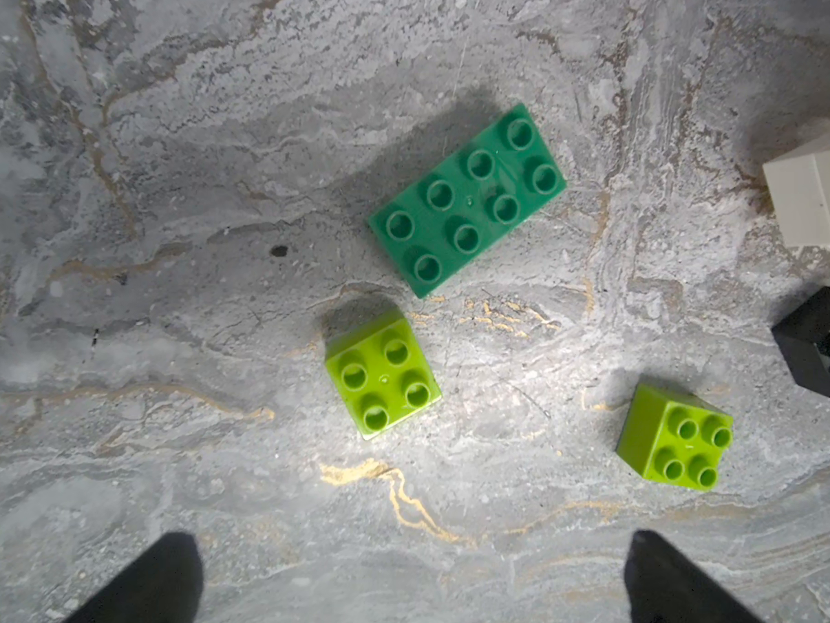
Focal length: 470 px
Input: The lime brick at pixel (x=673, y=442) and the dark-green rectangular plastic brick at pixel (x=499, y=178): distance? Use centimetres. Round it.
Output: 12 cm.
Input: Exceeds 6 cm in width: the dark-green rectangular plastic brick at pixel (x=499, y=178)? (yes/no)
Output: No.
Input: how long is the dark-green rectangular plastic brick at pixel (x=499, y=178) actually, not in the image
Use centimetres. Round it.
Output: 6 cm.
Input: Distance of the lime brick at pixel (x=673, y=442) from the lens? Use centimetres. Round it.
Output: 18 cm.
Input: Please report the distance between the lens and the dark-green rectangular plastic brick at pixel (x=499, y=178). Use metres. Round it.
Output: 0.15 m.
